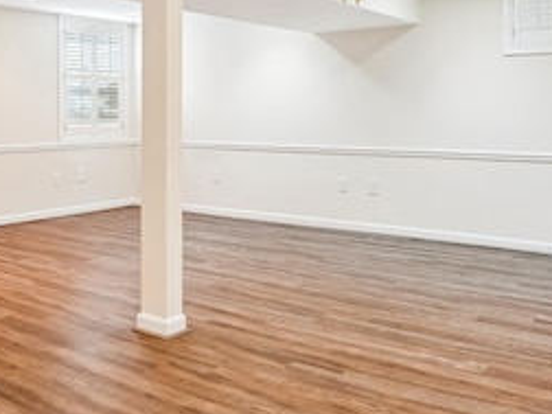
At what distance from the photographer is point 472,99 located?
6.07m

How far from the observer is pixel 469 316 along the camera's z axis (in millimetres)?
4144

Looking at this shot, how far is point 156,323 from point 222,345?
16.5 inches

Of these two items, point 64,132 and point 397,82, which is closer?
point 397,82

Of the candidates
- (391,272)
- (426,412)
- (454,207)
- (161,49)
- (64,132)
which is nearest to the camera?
(426,412)

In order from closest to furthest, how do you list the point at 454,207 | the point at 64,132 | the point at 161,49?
the point at 161,49
the point at 454,207
the point at 64,132

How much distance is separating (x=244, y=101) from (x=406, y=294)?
3.66m

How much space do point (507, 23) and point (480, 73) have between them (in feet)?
1.63

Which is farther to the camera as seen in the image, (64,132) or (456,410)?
(64,132)

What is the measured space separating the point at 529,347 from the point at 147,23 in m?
2.73

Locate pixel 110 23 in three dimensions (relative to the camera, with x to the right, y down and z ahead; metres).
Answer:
(-2.09, -2.33, 8.00)

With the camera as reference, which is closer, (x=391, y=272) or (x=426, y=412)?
(x=426, y=412)

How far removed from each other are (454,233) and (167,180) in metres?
3.50

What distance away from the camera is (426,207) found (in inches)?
253

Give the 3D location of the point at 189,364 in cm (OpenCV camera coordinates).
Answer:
(-43, 77, 336)

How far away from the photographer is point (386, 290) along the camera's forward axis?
4.70 meters

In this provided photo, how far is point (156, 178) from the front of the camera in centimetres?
371

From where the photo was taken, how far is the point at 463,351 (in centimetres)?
357

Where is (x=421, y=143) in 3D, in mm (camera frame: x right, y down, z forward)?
(1405, -638, 6395)

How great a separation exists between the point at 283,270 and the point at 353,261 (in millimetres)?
655

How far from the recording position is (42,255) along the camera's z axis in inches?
222

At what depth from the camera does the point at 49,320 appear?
13.0ft

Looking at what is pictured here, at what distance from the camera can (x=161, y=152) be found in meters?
3.67
